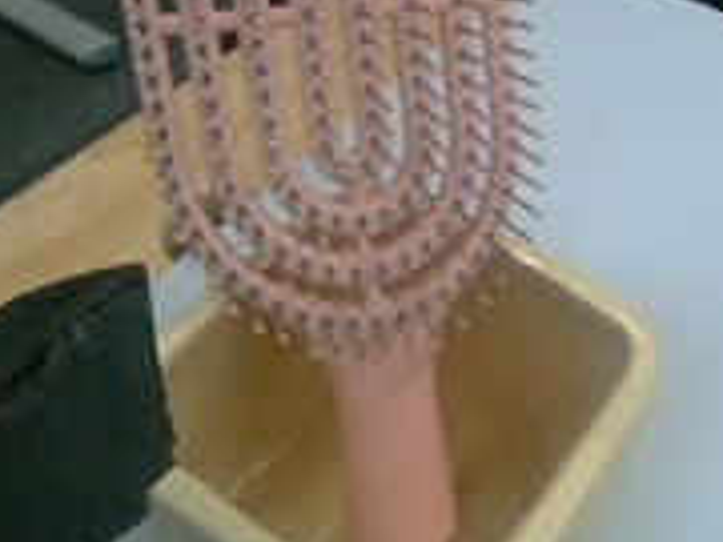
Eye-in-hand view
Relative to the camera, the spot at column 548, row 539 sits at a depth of 13.8cm.
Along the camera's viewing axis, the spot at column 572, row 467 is 14.6cm out.
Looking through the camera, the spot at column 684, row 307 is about 30.6cm away.
